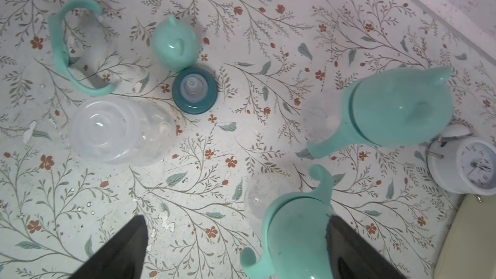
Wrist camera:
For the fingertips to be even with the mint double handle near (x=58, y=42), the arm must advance 196 millimetres.
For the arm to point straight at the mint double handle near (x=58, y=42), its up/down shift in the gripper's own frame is 47 millimetres up.
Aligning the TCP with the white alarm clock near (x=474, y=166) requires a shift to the right.
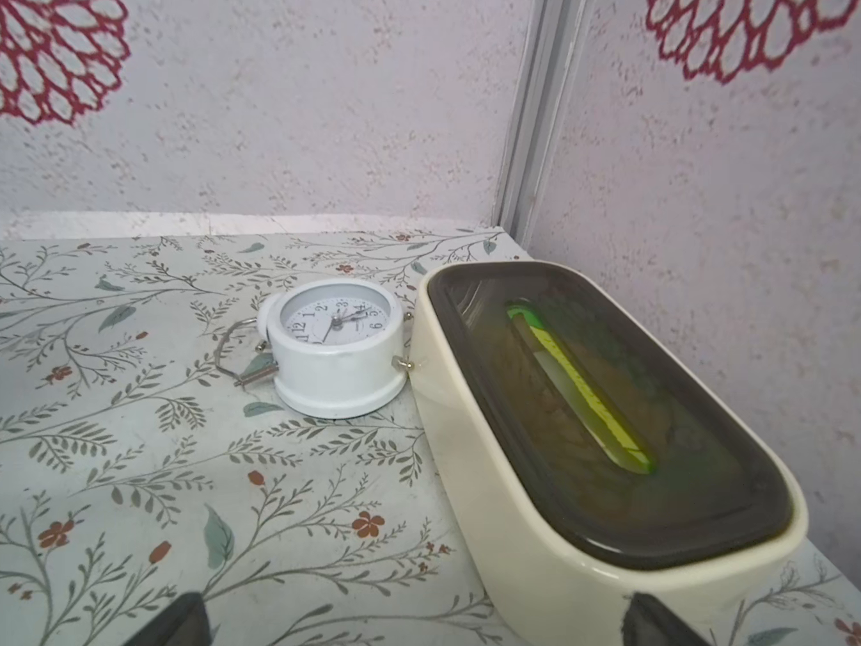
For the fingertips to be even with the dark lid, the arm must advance 58 millimetres.
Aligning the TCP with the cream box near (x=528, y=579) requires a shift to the right.
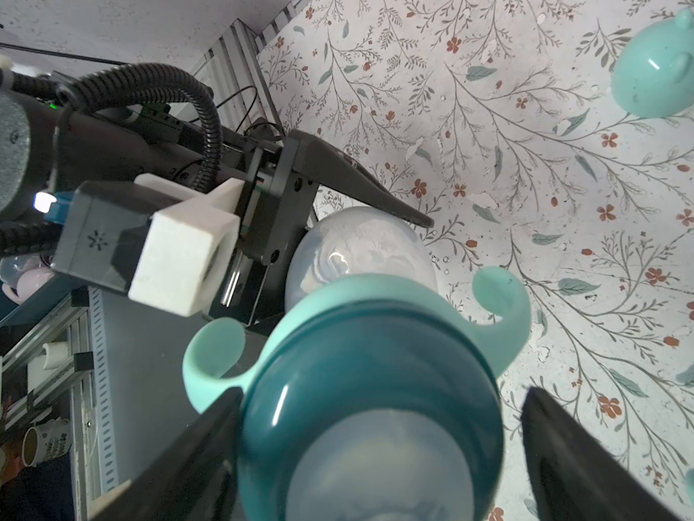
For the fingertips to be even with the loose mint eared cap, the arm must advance 220 millimetres.
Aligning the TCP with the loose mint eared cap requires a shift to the right.
